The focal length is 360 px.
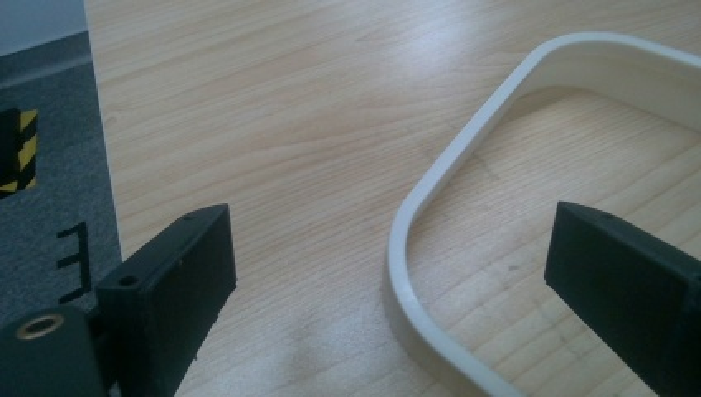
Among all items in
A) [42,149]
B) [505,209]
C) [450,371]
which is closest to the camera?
[450,371]

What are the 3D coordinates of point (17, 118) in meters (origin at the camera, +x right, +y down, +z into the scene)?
(-1.006, -0.241, 1.074)

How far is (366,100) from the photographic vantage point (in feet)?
0.67

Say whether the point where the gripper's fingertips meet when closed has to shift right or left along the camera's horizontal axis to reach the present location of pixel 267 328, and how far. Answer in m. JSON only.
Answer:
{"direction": "left", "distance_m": 0.043}

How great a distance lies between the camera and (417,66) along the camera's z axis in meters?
0.21

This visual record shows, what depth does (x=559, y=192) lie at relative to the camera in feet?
0.54

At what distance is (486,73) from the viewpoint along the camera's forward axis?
207 millimetres

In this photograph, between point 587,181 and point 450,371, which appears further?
point 587,181

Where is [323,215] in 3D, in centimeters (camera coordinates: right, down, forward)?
(-1.3, 0.8, 16.6)

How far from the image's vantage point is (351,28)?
0.24m

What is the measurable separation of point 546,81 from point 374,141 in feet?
0.33

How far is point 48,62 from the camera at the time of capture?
1.18 meters

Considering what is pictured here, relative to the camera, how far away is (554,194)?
164mm

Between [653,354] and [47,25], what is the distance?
1.57m

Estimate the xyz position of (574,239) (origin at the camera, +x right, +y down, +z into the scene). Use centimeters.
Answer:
(5.4, 1.0, 8.7)

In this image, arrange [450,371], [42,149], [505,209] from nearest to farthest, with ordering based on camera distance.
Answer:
[450,371], [505,209], [42,149]

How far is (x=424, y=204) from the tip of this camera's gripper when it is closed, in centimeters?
3.4

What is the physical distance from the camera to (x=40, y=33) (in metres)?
1.13

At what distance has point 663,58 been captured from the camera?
161mm

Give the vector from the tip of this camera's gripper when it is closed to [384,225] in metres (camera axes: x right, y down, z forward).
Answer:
(0.005, 0.005, 0.047)

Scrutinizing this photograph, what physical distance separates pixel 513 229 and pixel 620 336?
0.08 meters

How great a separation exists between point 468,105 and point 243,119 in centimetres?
12.4

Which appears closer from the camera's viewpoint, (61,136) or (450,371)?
(450,371)

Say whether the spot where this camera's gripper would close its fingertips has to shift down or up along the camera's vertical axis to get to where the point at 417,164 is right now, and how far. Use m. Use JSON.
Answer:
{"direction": "up", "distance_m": 0.024}

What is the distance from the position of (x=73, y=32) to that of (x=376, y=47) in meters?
1.39

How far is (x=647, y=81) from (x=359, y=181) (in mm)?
150

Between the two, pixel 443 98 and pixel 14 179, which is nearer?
pixel 443 98
